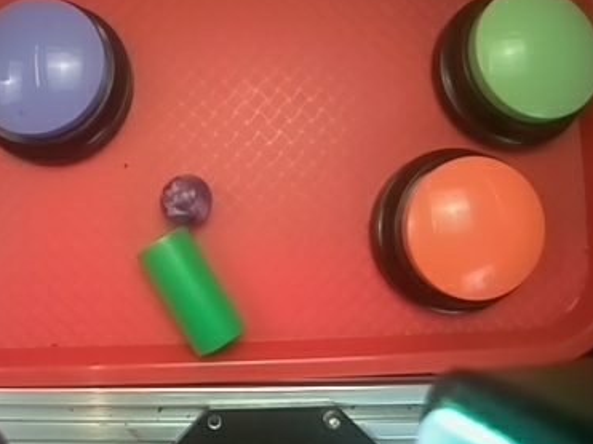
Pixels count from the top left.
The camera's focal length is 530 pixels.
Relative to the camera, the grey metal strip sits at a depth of 281 millimeters.
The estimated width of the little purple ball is 26 millimeters.
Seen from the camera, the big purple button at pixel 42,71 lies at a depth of 251 millimeters.
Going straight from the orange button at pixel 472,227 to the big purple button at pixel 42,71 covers 223 millimeters.
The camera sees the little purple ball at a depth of 263 millimeters.
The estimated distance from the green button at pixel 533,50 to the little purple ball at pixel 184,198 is 193 millimeters.
